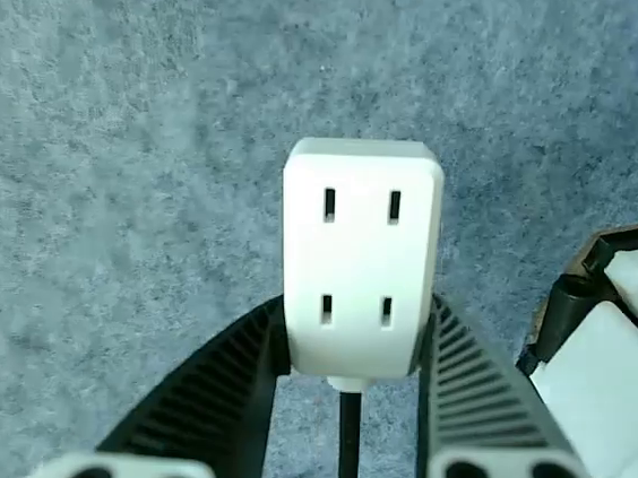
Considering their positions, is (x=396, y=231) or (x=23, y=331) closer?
(x=396, y=231)

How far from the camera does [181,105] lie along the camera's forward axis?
15.9cm

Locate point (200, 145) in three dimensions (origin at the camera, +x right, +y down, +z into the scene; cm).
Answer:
(-3.8, -3.0, 16.4)

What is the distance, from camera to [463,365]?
3.90 inches

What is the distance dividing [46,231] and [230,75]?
0.270ft

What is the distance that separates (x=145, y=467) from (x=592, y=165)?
0.536 feet

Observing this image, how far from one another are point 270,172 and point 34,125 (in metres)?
0.073

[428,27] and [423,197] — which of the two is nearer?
[423,197]

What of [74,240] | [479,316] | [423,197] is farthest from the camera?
[479,316]

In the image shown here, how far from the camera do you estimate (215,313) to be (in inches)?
7.58

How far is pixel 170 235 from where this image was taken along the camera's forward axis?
0.178 metres

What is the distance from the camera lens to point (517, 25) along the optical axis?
0.152 metres

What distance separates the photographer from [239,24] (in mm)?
149

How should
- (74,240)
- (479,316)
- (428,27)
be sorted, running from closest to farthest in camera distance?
(428,27), (74,240), (479,316)

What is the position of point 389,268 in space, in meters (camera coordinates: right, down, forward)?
(0.015, 0.006, 0.106)

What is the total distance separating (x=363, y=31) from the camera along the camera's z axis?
15.1cm

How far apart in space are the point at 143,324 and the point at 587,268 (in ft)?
0.561

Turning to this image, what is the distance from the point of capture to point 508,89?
16.0 cm

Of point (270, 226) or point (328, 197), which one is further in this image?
point (270, 226)

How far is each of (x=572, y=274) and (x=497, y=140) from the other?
0.069 meters

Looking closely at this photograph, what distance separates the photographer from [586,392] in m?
0.161

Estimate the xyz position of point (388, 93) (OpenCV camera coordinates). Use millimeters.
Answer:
(22, -46, 159)

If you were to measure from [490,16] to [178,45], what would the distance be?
0.302 feet
